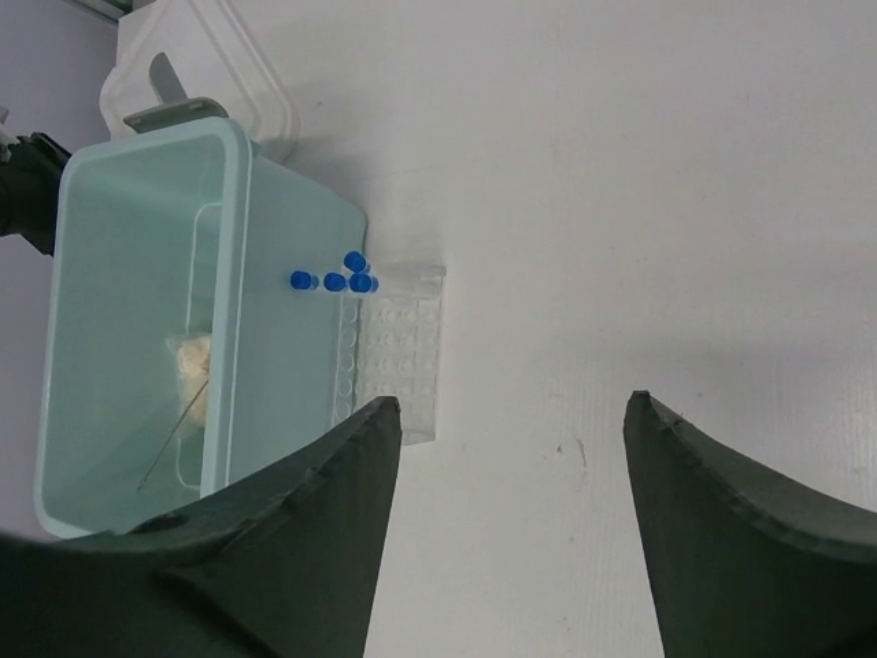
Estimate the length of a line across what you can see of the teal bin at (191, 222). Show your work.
Actual size ≈ 23.2 cm
Opposite edges: (50, 320), (354, 346)
Size in pixels = √((354 − 50)² + (346 − 320)²) = 305 px
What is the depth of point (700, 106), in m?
0.370
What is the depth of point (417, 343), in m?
0.464
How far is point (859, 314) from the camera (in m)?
0.318
